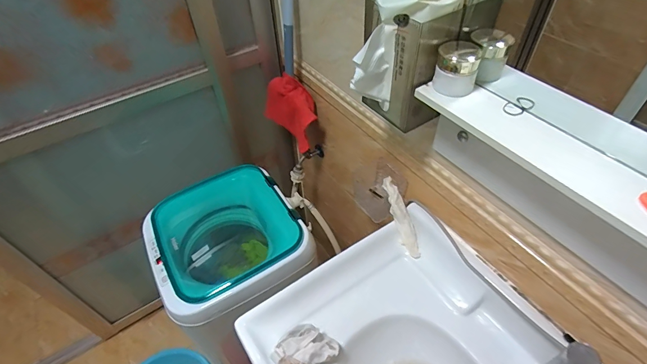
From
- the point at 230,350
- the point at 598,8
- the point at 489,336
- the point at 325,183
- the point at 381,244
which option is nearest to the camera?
the point at 489,336

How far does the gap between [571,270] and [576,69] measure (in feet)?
6.167

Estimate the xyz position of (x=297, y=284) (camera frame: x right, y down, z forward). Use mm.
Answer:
(-55, 216, 740)

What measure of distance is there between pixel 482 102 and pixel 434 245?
1.277 ft

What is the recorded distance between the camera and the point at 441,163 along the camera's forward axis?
71.7 cm

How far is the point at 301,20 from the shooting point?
3.200ft

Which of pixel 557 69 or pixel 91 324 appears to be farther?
pixel 557 69

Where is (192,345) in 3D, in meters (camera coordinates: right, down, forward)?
(-0.561, 0.698, 1.509)

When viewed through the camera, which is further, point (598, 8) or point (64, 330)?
point (598, 8)

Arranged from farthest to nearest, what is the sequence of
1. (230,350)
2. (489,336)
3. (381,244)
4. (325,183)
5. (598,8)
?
(598,8) > (230,350) > (325,183) > (381,244) > (489,336)

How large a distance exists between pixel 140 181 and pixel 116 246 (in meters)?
0.235

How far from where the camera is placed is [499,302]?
70.2 cm

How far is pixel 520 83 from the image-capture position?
1.831 ft

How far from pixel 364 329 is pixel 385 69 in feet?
1.693

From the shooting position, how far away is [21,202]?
97.4 centimetres

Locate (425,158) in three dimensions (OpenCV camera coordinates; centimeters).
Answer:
(21.6, -5.1, 74.9)

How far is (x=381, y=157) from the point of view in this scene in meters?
0.902

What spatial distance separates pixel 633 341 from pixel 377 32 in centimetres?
58.8

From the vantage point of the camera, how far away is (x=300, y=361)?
62.5 centimetres

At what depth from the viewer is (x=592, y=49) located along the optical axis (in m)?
1.845

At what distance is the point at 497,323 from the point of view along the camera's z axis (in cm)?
70.0

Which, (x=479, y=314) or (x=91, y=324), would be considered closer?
(x=479, y=314)

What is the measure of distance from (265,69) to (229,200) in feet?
1.525
